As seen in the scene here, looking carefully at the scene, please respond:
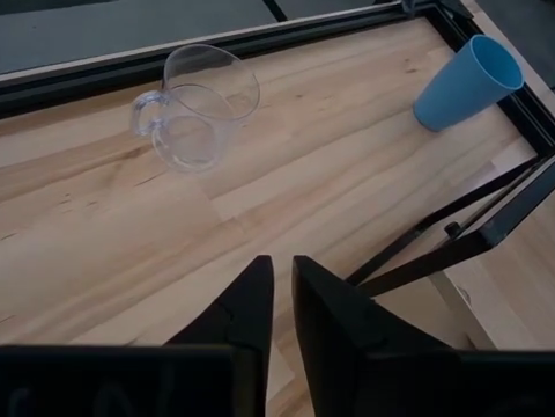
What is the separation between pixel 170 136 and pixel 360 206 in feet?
0.67

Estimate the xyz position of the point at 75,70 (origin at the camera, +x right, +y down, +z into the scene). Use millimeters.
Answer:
(-170, -117, 304)

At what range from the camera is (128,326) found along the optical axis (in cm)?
25.7

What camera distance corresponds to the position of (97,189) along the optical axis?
0.941 feet

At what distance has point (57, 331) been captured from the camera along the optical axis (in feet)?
0.78

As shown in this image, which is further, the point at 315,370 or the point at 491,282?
the point at 491,282

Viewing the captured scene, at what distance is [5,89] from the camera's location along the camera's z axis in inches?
10.74

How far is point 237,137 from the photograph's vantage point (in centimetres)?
36.6

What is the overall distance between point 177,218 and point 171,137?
69mm

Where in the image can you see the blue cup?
(467, 80)

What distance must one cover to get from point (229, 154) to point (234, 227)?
2.91 inches

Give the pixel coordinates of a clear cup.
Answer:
[197,110]

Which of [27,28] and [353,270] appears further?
[27,28]

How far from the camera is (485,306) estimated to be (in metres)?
0.20

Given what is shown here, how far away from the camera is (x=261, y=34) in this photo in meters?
0.43

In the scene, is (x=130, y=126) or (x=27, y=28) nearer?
(x=130, y=126)

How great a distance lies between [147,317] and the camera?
0.27 metres

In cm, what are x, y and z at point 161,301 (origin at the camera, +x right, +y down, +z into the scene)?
(-8.7, 7.0, 27.3)

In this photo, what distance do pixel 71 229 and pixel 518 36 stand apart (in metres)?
3.47
